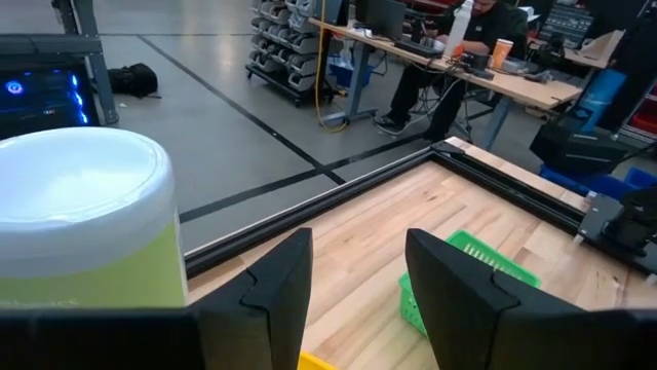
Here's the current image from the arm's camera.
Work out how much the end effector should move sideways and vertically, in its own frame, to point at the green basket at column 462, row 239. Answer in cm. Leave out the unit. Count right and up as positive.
[16.8, -16.6]
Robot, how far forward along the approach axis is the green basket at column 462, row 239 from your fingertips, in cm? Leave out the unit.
30.5
